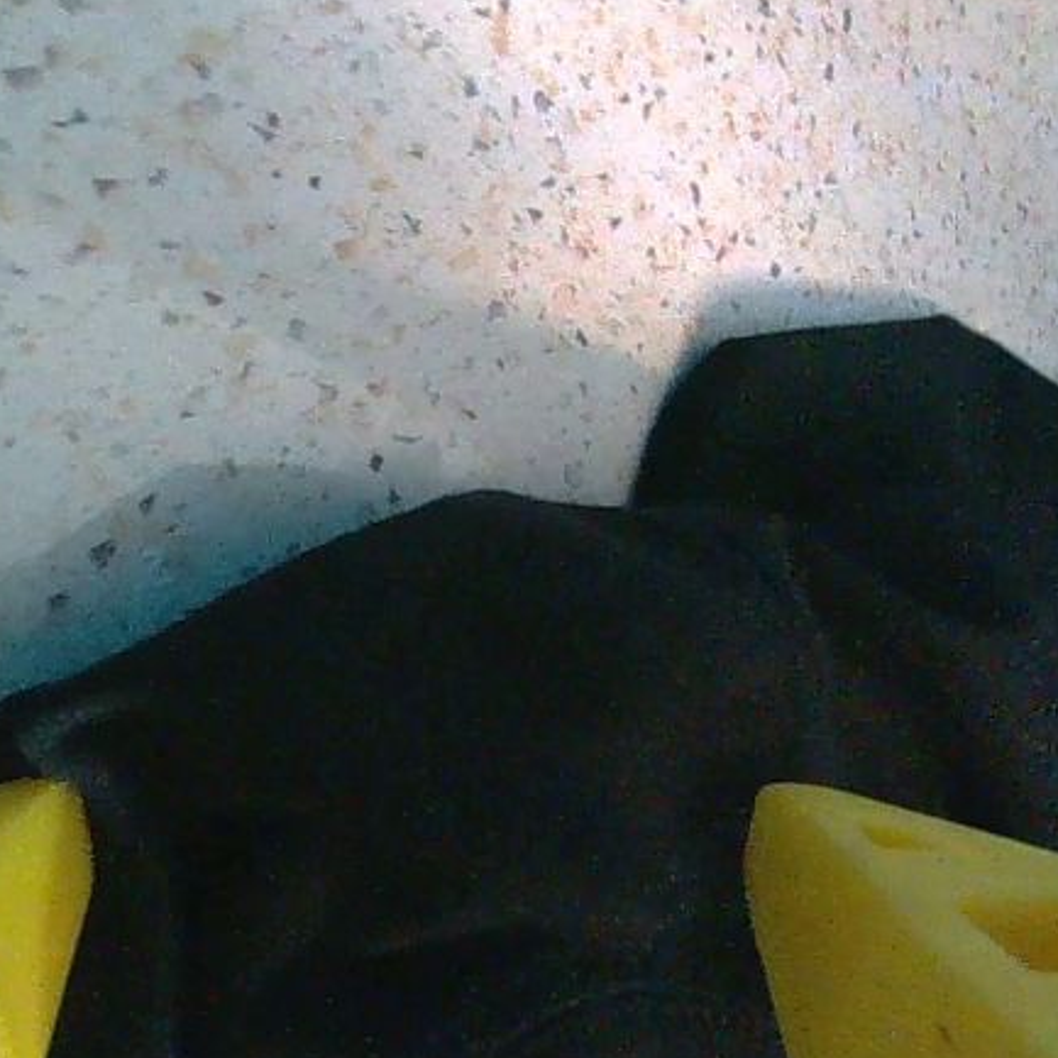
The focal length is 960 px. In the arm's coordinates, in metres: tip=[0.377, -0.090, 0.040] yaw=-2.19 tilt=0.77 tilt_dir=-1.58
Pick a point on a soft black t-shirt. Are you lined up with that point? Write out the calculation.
Soft black t-shirt: pixel (477, 658)
Going straight down, the gripper lands at: (415, 831)
Gap right in the image ≈ 0.006 m
Gap up in the image ≈ 0.017 m
Image right, in the arm's axes = (cos(yaw), sin(yaw)) = (cos(-2.19), sin(-2.19)) = (-0.580, -0.814)
Image up, in the arm's axes = (-sin(yaw), cos(yaw)) = (0.814, -0.580)
Move = gap right × image right + gap up × image up = 0.006 × (-0.580, -0.814) + 0.017 × (0.814, -0.580) = (0.010, -0.015) m
Target = tip + move = (0.377, -0.090) + (0.010, -0.015) = (0.387, -0.105) m
Distance to move = √(0.010² + (-0.015)²) = 0.018 m
Lined up (within 0.02 m)? 0.018 < 0.02, so yes
